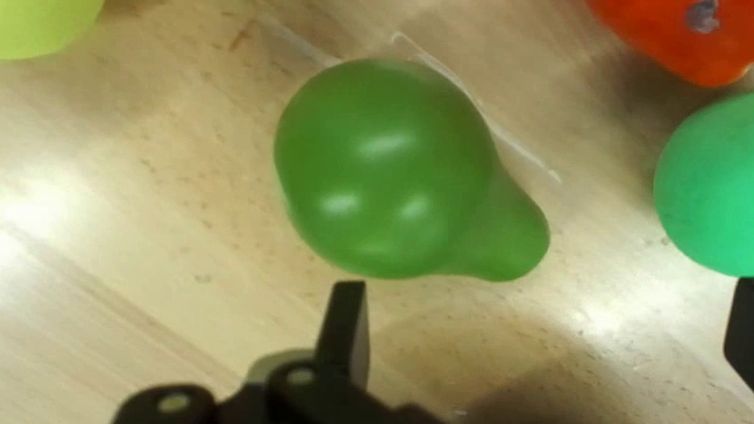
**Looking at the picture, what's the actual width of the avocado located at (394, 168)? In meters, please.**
0.071 meters

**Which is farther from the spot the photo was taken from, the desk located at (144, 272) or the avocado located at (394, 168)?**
The desk

